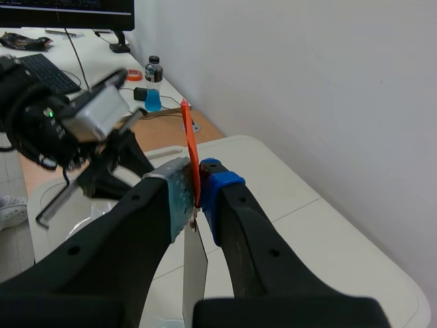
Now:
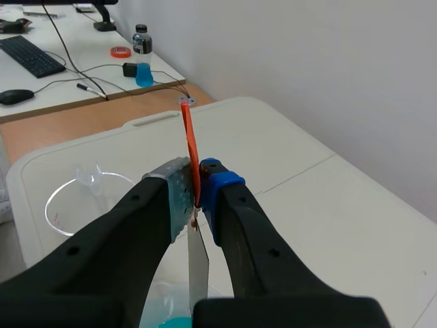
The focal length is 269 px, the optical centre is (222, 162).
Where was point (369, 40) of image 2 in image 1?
[358, 98]
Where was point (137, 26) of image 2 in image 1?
[150, 57]
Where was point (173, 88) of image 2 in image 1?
[179, 114]
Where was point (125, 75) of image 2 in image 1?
[135, 99]
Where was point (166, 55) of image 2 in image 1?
[175, 81]
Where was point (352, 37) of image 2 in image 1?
[344, 92]
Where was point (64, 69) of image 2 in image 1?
[79, 89]
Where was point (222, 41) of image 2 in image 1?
[228, 77]
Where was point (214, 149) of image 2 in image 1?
hidden
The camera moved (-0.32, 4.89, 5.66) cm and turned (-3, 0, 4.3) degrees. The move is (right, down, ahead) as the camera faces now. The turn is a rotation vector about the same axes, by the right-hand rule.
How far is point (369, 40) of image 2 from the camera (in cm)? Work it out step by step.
Same point in image 1: (358, 98)
Lens distortion: small
With the camera's turn undone = (358, 98) rotated by (3, 0, -4.3) degrees = (354, 73)
Parallax in y = 73 - 40 = 33 px
Pixels from centre = 73 - 162 = -89 px
Depth = (focal length × move down - pixels from centre × move ahead) / parallax = (269 × 4.89 - (-89) × 5.66) / 33 = (1315.41 - (-503.74)) / 33 = 1819.15 / 33 = 55.1 cm
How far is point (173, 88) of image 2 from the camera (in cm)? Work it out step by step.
Same point in image 1: (179, 114)
Lens distortion: small
With the camera's turn undone = (179, 114) rotated by (3, 0, -4.3) degrees = (175, 103)
Parallax in y = 103 - 88 = 15 px
Pixels from centre = 103 - 162 = -59 px
Depth = (focal length × move down - pixels from centre × move ahead) / parallax = (269 × 4.89 - (-59) × 5.66) / 15 = (1315.41 - (-333.94)) / 15 = 1649.35 / 15 = 110.0 cm
